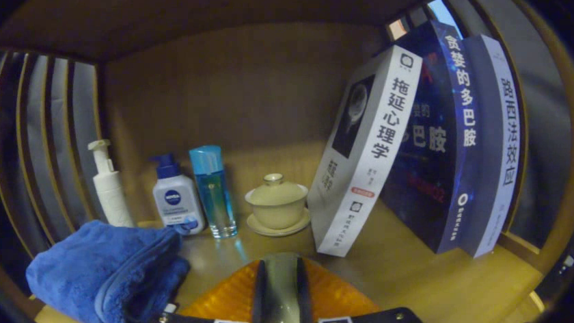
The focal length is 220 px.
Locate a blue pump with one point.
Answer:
(176, 198)

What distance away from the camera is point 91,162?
0.252 meters

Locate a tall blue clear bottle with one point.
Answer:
[212, 191]

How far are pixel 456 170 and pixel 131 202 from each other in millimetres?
481

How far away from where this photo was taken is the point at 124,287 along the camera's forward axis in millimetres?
102

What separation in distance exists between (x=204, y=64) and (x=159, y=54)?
0.306 feet

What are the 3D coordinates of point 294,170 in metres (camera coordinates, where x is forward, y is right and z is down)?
(0.356, 0.011, 0.015)

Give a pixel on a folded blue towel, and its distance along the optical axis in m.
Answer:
(111, 276), 0.107 m

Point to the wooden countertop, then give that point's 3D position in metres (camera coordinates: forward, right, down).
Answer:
(426, 283), at (0.143, 0.129, 0.123)

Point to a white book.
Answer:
(367,153)

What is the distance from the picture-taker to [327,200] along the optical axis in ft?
0.800

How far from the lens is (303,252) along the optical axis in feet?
0.761

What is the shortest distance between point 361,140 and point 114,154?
0.398 m

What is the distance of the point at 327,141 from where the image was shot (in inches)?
13.96

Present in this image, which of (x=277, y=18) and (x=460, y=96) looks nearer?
(x=460, y=96)

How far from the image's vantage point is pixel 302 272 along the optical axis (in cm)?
11.7

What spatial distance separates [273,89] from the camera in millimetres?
333

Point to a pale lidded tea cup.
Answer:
[277, 202]

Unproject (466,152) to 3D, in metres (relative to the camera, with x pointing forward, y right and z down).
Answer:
(0.150, 0.158, -0.012)

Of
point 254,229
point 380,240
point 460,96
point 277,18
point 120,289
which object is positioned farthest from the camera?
point 277,18

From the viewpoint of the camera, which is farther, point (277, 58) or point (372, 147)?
point (277, 58)

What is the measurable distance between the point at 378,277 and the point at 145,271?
0.208 meters

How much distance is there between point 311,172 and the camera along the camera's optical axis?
1.182 feet
